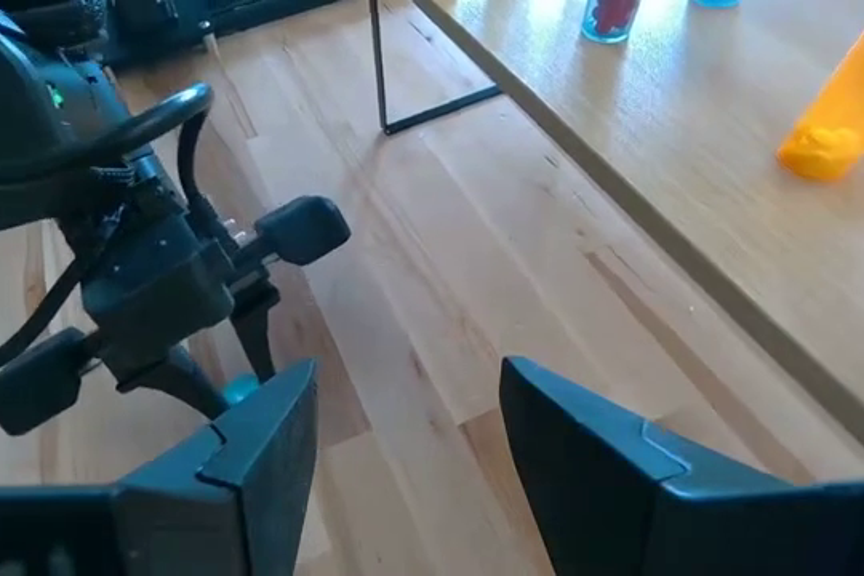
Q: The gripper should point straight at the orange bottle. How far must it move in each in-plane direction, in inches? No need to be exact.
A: Right 6 inches, up 2 inches
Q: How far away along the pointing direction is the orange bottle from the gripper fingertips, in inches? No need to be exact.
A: 3 inches
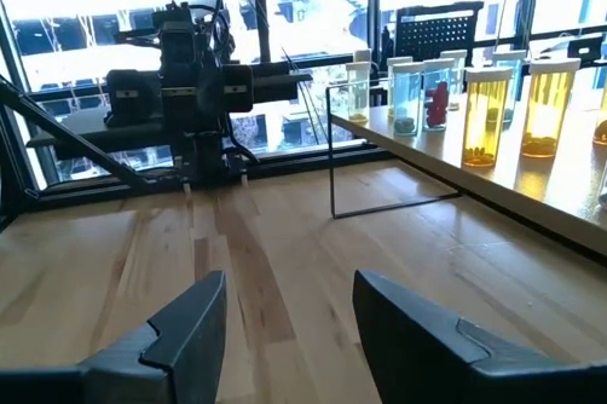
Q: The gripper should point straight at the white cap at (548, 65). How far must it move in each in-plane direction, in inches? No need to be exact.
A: Right 7 inches, up 2 inches
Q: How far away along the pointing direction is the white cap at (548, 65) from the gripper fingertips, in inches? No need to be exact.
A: 7 inches
